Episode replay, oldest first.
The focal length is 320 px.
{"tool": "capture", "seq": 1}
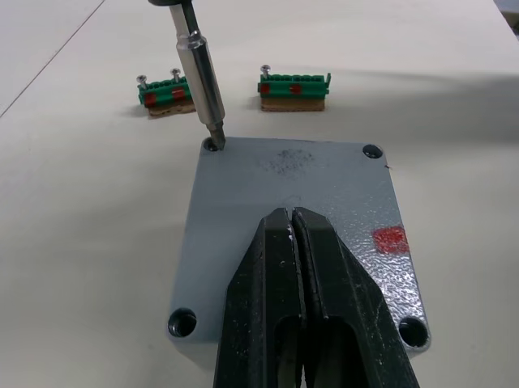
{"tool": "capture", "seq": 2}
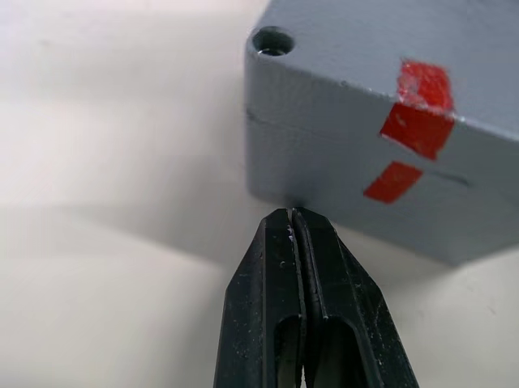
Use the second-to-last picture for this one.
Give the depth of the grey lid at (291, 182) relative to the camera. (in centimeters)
The camera is 11.2cm from the grey lid at (291, 182).
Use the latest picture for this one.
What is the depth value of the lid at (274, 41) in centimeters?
About 6.1cm.
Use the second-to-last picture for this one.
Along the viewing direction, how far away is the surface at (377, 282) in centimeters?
I'd estimate 8.9cm.
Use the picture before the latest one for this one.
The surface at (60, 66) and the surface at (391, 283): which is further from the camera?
The surface at (60, 66) is deeper.
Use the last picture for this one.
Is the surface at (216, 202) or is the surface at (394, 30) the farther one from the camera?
The surface at (216, 202), it's more distant.
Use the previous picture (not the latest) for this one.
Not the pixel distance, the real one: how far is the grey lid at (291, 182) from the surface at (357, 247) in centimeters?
Around 3.1cm, point to point.
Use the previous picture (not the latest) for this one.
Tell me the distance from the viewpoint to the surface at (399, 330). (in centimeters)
8.3cm, roughly.
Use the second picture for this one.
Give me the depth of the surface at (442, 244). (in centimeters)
Somewhere near 9.4cm.
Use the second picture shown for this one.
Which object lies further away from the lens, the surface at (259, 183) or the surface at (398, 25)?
I'd go with the surface at (259, 183).
